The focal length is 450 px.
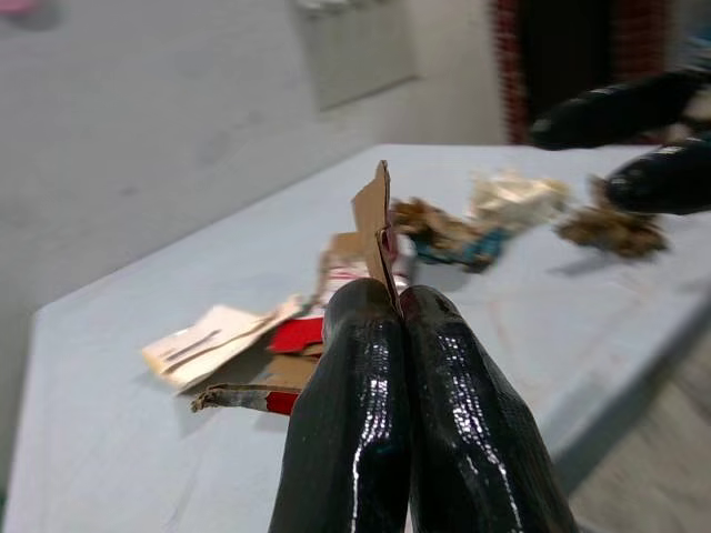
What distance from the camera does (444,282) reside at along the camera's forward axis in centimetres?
41.7

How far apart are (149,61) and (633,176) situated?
2.938 ft

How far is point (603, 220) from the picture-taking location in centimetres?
37.7

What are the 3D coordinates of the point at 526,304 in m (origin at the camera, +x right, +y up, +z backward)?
(0.132, -0.031, -0.356)

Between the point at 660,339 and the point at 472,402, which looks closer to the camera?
the point at 472,402

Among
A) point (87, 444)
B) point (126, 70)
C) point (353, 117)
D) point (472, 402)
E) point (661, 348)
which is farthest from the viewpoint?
point (353, 117)

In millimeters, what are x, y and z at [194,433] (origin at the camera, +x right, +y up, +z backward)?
(-125, -127, -335)

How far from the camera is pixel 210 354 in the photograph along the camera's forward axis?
41.6 centimetres

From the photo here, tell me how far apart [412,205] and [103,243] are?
2.221ft

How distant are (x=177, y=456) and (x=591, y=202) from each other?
0.471m

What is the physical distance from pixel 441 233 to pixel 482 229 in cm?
6.5

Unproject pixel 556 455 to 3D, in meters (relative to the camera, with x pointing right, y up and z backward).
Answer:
(0.104, -0.102, -0.237)

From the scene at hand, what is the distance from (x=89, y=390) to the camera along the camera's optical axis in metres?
0.441

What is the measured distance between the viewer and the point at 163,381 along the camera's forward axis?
41.2cm

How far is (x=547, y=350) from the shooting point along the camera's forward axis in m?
0.305

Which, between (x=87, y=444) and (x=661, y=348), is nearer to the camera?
(x=661, y=348)

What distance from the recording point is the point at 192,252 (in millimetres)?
804

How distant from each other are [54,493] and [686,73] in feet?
1.566

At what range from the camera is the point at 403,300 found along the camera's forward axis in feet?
0.300

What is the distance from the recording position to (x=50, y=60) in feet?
2.664

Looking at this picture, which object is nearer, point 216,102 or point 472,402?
point 472,402

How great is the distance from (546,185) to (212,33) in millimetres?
690

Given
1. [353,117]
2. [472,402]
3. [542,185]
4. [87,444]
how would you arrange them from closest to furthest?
[472,402] → [87,444] → [542,185] → [353,117]
